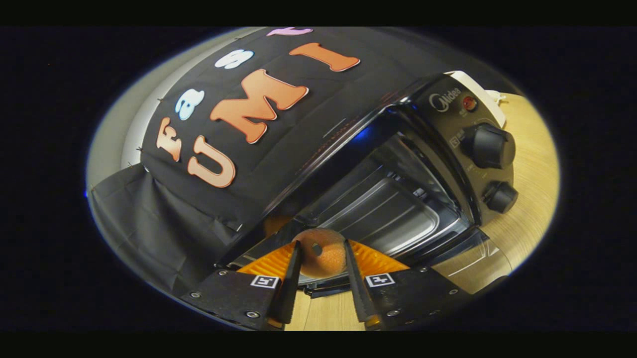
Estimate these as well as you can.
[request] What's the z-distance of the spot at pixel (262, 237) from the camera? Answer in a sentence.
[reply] I'd say 13.1 centimeters.
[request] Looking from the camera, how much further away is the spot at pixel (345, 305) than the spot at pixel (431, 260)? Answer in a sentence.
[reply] That's about 5.5 centimeters.
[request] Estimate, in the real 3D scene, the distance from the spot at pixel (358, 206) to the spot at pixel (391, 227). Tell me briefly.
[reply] Around 9.5 centimeters.
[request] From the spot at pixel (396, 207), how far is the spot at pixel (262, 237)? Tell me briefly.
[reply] Straight line: 15.9 centimeters.
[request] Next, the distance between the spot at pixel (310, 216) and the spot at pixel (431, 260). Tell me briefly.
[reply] 27.4 centimeters
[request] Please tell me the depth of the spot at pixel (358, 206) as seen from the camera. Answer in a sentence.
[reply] The camera is 26.4 centimeters from the spot at pixel (358, 206).
